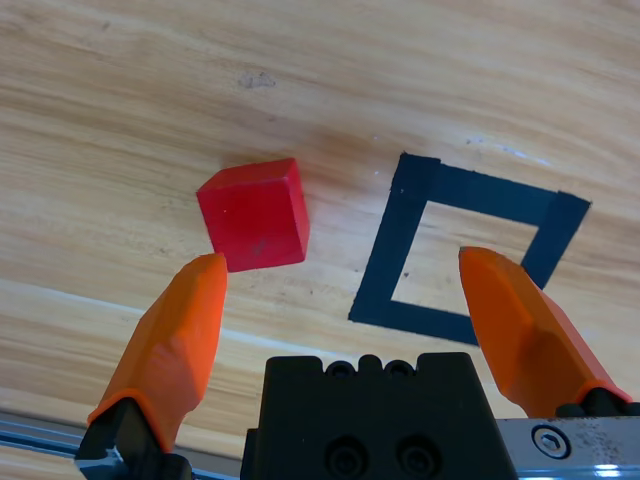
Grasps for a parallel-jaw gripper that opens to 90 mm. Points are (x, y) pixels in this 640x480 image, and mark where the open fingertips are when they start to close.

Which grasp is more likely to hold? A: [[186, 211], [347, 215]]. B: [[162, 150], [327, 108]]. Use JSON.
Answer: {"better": "A", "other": "slips"}

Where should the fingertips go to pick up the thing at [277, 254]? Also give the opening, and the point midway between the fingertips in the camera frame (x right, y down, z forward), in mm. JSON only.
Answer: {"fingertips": [[190, 154], [333, 246]], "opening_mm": 84, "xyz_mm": [-27, -20, 197]}

